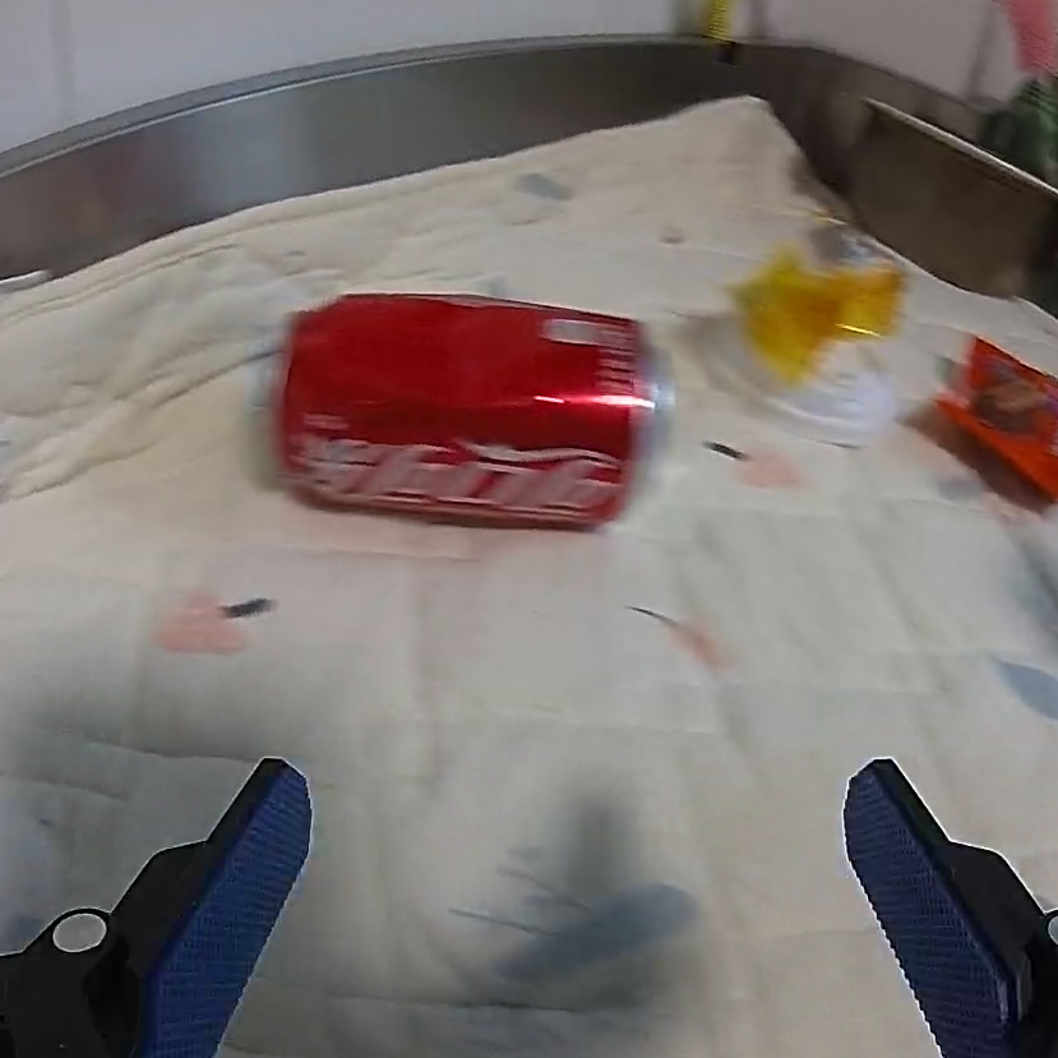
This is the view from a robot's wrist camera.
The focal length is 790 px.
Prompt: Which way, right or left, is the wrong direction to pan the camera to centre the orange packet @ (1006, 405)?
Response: left

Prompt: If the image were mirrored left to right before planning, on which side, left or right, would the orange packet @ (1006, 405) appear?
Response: left

